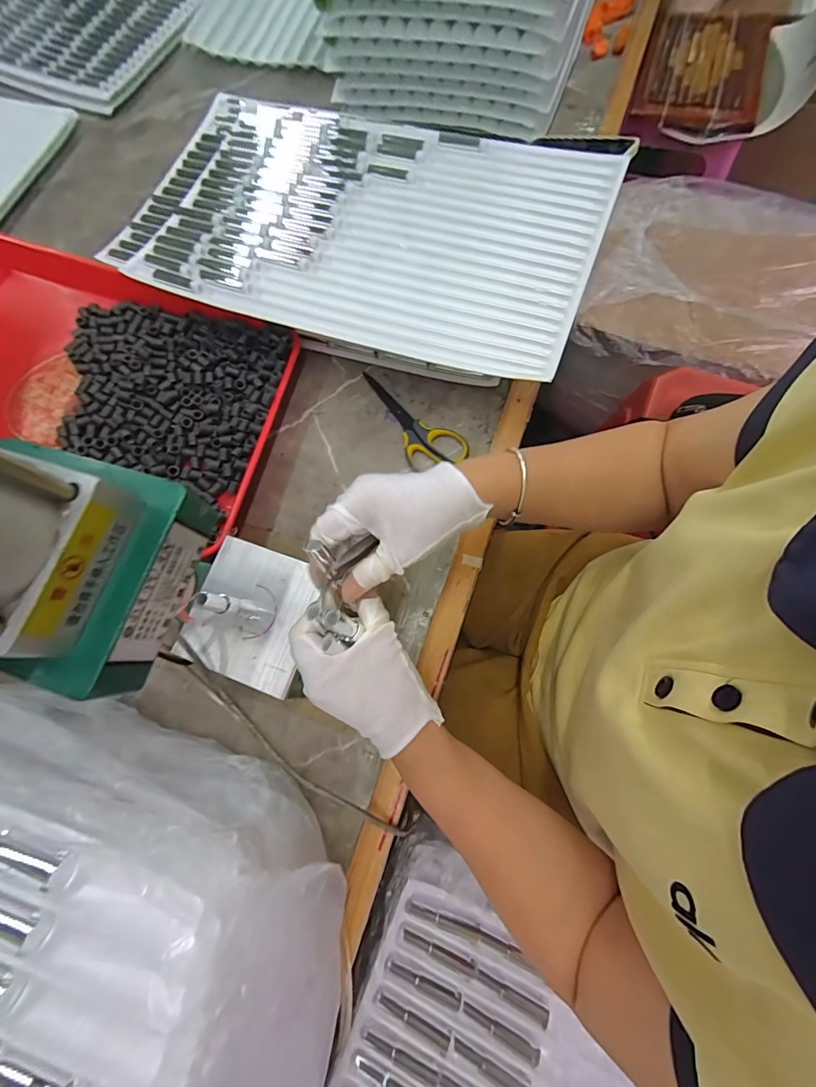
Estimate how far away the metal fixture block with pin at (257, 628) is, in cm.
36.7
